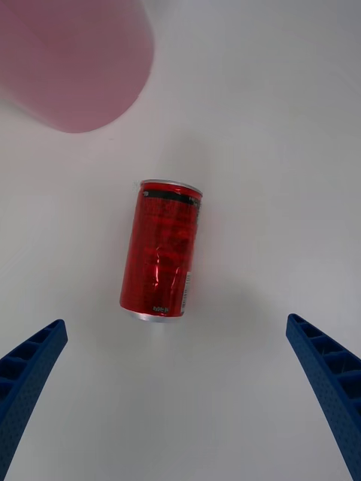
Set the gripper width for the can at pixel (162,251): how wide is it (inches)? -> 2.0in.
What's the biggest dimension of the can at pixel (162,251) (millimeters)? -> 104mm.
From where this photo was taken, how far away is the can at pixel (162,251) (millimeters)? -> 219mm.
